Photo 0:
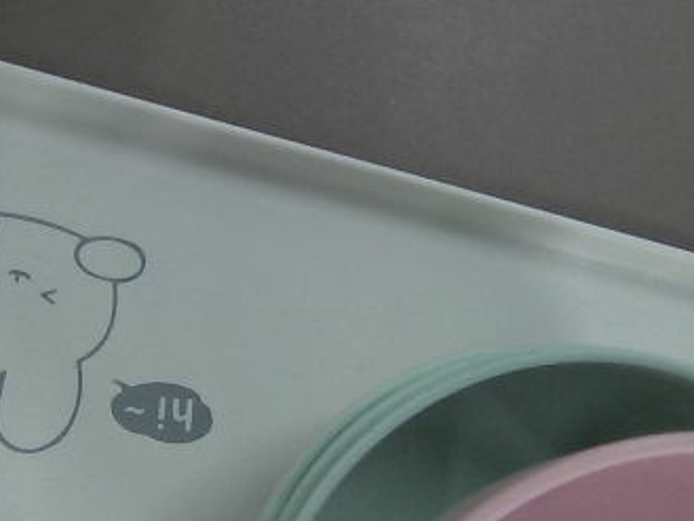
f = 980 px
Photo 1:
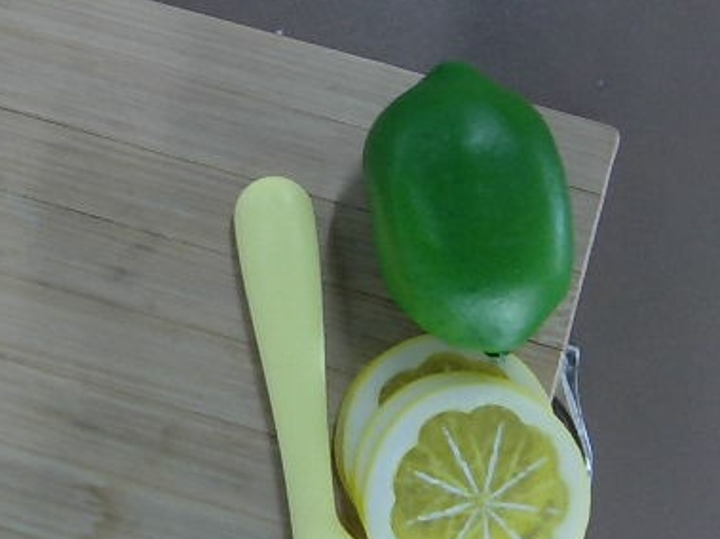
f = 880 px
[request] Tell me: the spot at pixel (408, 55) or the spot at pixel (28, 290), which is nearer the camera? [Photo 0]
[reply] The nearer one is the spot at pixel (28, 290).
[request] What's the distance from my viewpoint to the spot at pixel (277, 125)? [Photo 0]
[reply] I'd estimate 0.282 metres.
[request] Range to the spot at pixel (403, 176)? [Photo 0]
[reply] About 0.285 metres.
